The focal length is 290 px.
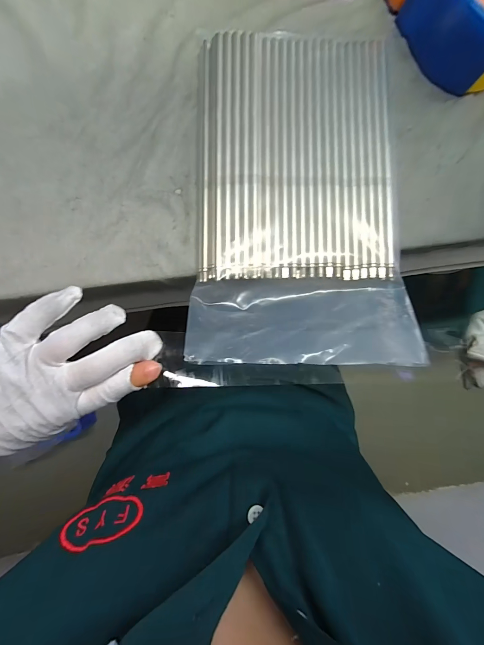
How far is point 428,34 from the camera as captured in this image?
0.883 feet

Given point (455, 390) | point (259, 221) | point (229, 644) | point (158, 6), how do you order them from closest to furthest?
1. point (229, 644)
2. point (259, 221)
3. point (158, 6)
4. point (455, 390)

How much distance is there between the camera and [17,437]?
0.200 m

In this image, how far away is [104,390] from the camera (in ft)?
0.661

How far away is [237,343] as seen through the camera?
0.228 metres

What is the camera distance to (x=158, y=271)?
0.263 meters

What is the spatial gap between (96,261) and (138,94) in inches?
6.59

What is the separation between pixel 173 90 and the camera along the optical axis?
0.276 meters

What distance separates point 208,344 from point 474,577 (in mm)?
228

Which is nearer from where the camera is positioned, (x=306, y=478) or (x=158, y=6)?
(x=306, y=478)

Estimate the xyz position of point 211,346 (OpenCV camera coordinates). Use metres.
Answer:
(-0.024, 0.019, 0.225)

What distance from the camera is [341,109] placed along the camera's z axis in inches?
10.52

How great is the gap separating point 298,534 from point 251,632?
0.047m

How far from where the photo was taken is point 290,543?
0.160 metres

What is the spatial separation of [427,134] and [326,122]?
4.09 inches

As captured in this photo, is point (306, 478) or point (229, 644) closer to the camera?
point (229, 644)

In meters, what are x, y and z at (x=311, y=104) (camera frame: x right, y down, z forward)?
(0.065, -0.204, 0.268)

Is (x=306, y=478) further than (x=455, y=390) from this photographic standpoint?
No

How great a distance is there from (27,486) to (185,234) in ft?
3.660

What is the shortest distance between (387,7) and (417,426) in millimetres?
600

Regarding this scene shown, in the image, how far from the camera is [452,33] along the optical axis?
10.11 inches

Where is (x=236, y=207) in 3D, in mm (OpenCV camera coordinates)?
(-5, -100, 251)

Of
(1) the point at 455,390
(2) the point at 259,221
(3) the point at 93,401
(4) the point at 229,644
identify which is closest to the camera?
(4) the point at 229,644
